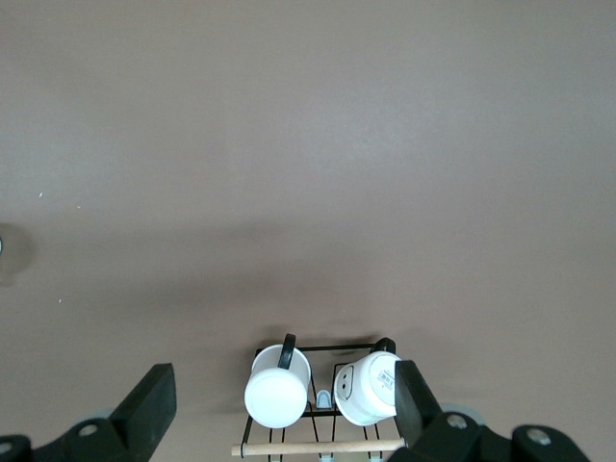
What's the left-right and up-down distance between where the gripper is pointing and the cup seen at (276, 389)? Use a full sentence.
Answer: To point right at the cup seen at (276, 389), I need to shift 3.2 centimetres to the left and 19.2 centimetres down.
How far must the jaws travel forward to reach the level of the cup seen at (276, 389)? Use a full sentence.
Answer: For the fingertips to be even with the cup seen at (276, 389), the arm must advance 32.2 centimetres.
